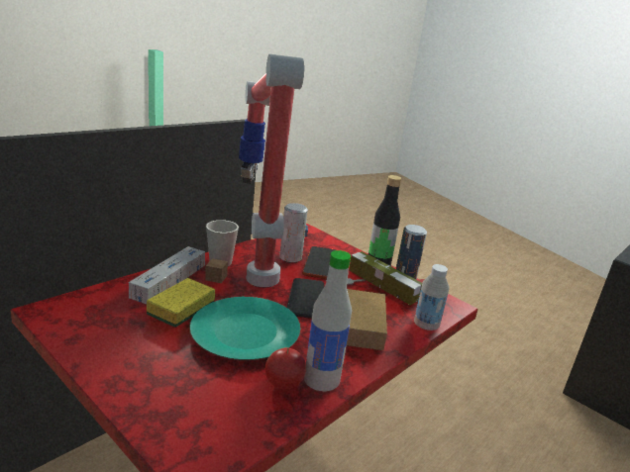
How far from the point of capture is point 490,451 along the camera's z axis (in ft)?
5.257

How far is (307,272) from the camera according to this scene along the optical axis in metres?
1.173

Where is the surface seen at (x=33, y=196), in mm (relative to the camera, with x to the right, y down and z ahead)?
(-596, -84, 1149)

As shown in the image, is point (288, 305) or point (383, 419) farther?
point (383, 419)

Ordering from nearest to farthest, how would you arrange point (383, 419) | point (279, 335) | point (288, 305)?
point (279, 335) → point (288, 305) → point (383, 419)

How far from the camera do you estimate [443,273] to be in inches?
38.87

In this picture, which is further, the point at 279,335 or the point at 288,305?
the point at 288,305

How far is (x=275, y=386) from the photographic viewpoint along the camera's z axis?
32.10 inches

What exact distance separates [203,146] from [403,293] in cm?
67.6

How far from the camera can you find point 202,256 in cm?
114.7

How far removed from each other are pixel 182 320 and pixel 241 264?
25.4cm

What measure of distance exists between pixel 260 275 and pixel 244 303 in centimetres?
8.7

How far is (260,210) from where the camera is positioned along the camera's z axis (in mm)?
1053

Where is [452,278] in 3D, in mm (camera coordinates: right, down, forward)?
(714, 222, 2652)

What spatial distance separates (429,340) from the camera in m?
0.993

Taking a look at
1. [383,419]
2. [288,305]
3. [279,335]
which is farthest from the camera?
[383,419]

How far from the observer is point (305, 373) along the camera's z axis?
0.849m

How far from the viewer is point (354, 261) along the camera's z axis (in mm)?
1201

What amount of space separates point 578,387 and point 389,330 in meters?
1.226

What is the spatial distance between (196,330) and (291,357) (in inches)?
8.15

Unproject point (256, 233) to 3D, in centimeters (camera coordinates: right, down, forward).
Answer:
(-11.8, -0.6, 105.6)

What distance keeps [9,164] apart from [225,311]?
0.537 meters
